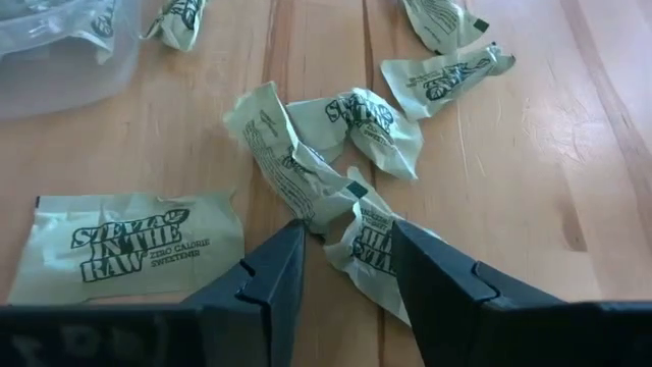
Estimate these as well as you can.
Q: Looking at the picture, what's the actual width of the flat printed packet at (138, 245)?
A: 3 cm.
Q: What's the camera depth reading for the flat printed packet at (138, 245)?
A: 10 cm.
Q: How long would a straight line from the flat printed packet at (138, 245) to the crumpled packet at (371, 240) be?
A: 7 cm.
Q: In this picture, how far from the camera is the crumpled packet at (371, 240)?
A: 11 cm.
